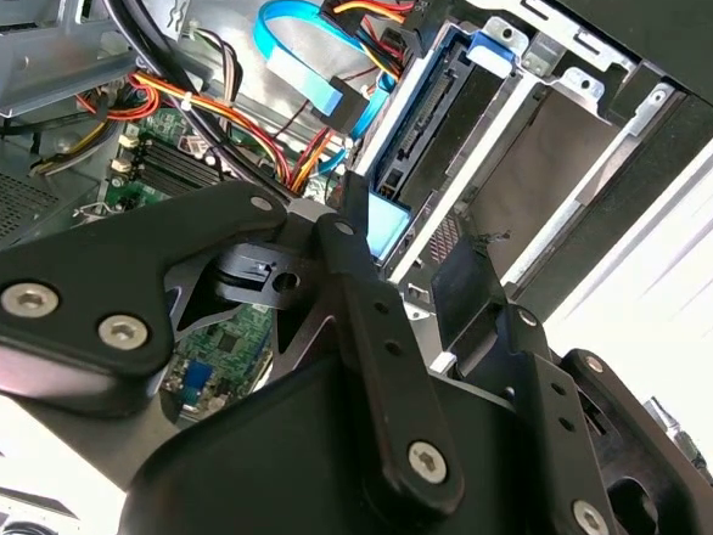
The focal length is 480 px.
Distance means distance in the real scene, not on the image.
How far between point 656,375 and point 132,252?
1.659 ft

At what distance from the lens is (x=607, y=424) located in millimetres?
109

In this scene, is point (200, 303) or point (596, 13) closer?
point (200, 303)

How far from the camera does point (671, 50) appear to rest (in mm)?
156

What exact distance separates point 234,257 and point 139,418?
4.4cm

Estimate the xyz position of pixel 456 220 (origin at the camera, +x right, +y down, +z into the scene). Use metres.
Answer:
(0.073, -0.034, 0.347)

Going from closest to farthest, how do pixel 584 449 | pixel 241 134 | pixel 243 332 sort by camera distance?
pixel 584 449 < pixel 241 134 < pixel 243 332

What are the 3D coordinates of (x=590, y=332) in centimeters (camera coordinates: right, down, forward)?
(21.2, 5.9, 42.9)

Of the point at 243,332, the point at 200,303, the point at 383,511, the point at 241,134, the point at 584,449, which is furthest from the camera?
the point at 243,332

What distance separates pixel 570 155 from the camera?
0.243 m

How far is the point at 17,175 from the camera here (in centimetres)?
34.0

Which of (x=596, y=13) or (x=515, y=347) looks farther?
(x=596, y=13)

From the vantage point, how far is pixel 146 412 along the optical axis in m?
0.068

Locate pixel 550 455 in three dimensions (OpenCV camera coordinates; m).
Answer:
(0.031, 0.030, 0.076)

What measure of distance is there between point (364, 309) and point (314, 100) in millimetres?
88

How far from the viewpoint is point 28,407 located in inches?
2.42

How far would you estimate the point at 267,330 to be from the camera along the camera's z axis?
1.413 ft

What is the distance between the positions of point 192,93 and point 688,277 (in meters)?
0.405

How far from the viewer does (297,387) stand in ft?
0.246

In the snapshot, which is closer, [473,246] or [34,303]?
[34,303]

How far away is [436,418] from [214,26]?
329mm

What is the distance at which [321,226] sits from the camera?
11.5 centimetres

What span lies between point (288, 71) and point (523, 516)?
0.464 ft
